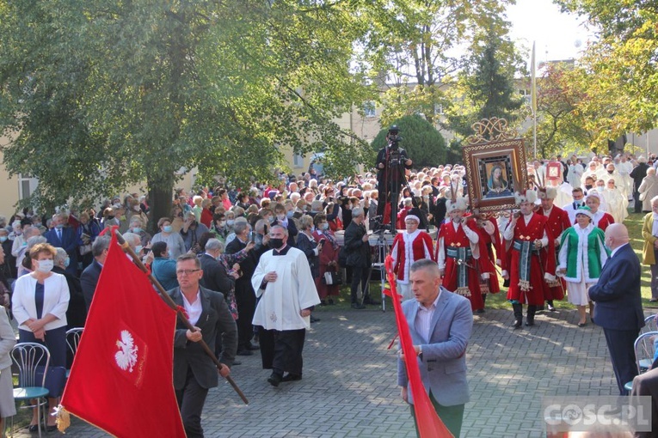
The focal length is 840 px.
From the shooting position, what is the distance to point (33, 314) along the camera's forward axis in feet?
29.0

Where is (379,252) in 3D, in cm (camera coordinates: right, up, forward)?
(97, -64, 1612)

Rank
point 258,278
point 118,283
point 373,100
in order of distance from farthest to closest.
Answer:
point 373,100, point 258,278, point 118,283

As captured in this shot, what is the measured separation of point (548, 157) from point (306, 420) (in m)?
40.9

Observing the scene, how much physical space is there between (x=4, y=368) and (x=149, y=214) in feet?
39.7

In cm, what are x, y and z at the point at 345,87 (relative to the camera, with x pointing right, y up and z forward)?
(38, 308, 1962)

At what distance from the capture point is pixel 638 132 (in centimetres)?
2420

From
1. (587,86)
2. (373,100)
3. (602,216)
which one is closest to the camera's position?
(602,216)

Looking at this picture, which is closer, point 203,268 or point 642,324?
point 642,324

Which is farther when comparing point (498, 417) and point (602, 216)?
point (602, 216)

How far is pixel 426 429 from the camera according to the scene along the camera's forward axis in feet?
18.6

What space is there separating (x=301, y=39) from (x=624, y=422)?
43.6 ft

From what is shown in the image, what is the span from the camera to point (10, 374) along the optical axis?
754 cm

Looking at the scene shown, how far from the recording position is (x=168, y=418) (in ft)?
21.3

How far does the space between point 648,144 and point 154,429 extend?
54.5m

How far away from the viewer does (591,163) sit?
1064 inches

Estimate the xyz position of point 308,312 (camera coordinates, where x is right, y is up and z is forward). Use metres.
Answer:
(-0.25, -1.14, 10.28)

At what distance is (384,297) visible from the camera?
15.7 meters

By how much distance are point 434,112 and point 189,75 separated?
3010 centimetres

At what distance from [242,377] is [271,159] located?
6477 millimetres

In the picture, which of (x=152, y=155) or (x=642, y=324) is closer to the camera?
(x=642, y=324)

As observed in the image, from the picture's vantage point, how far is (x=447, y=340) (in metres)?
6.05

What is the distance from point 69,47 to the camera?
575 inches
